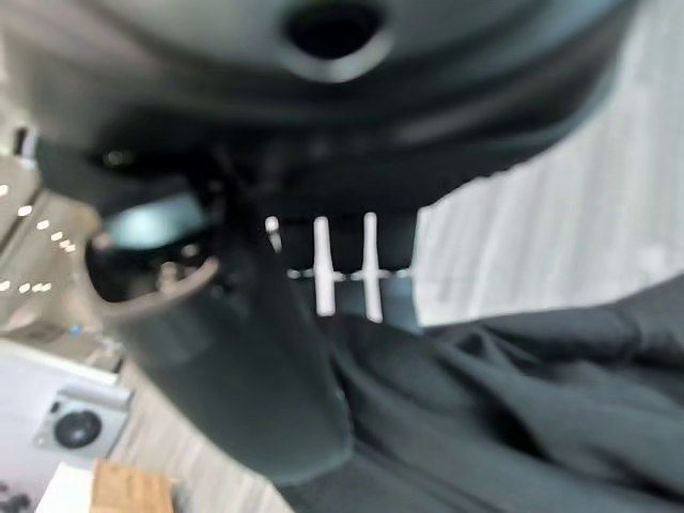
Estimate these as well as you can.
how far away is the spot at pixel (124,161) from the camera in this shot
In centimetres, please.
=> 6.2
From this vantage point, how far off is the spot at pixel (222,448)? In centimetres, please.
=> 8.4
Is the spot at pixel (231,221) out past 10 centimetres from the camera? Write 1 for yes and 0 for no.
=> 0
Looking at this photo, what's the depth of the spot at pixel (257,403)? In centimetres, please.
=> 7.7
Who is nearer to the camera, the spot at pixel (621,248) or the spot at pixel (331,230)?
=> spot at pixel (331,230)
